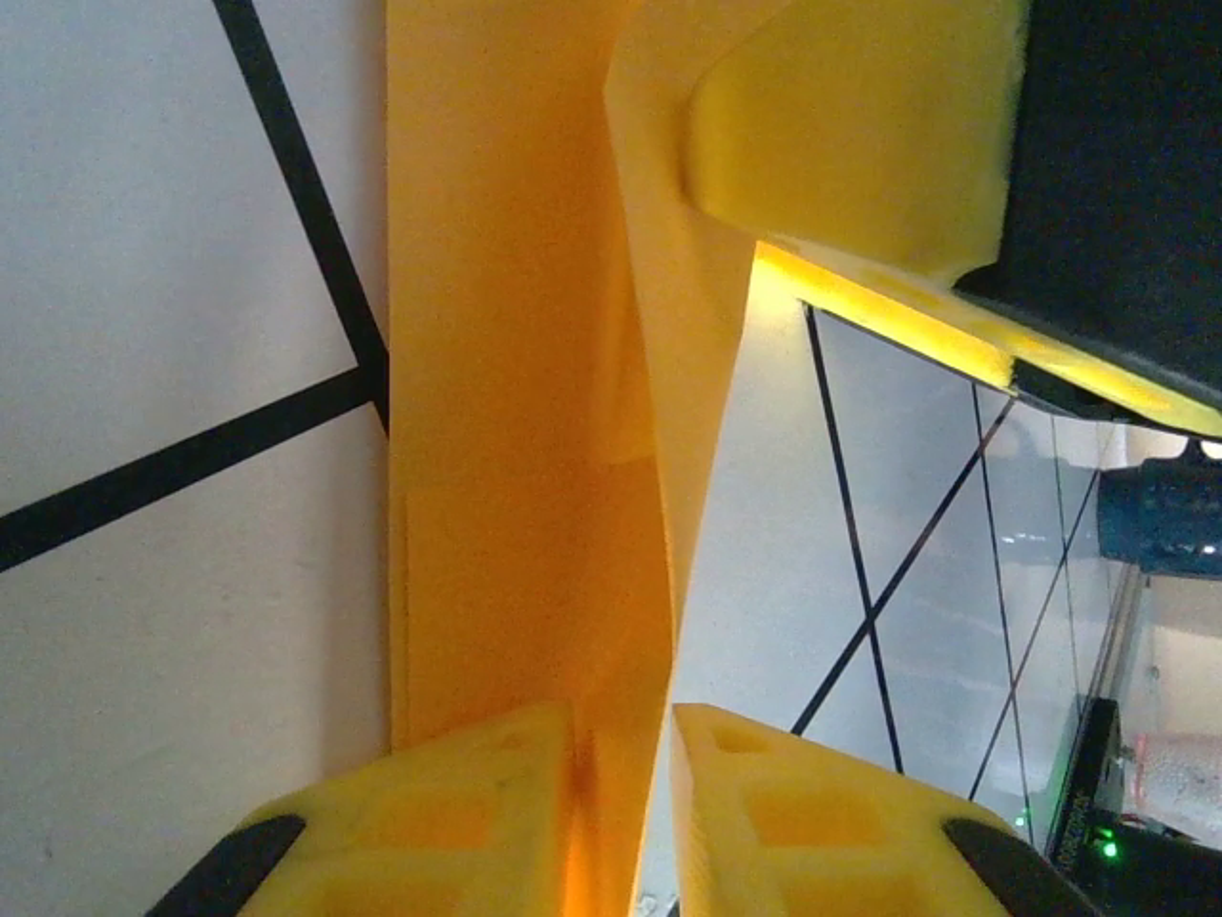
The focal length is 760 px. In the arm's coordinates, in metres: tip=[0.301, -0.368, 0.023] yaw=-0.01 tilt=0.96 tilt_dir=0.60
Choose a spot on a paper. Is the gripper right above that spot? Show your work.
Paper: at (516, 478)
Where the gripper would land: (618, 738)
Offset right in the image ~ -0.009 m
Offset up in the image ~ 0.032 m
Image right, in the arm's axes = (cos(yaw), sin(yaw)) = (cos(-0.01), sin(-0.01)) = (1.000, -0.010)
Image up, in the arm's axes = (-sin(yaw), cos(yaw)) = (0.010, 1.000)
Move = offset right * image right + offset up * image up = -0.009 * (1.000, -0.010) + 0.032 * (0.010, 1.000) = (-0.009, 0.032) m
Target = tip + move = (0.301, -0.368) + (-0.009, 0.032) = (0.292, -0.336) m
Distance to move = sqrt((-0.009)**2 + 0.032**2) = 0.033 m
Lined up (within 0.02 m)? 0.033 >= 0.02, so no
